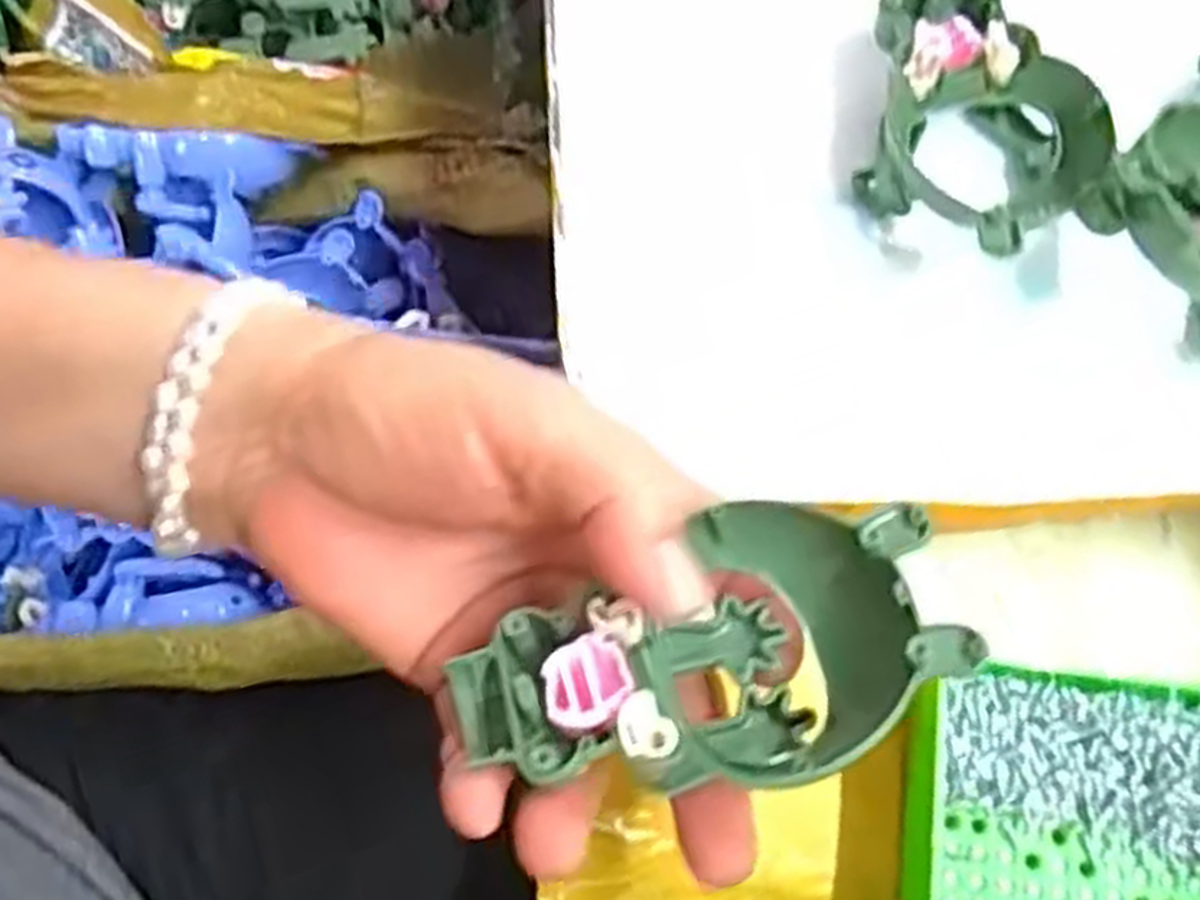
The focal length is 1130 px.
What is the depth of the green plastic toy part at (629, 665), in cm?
23.7
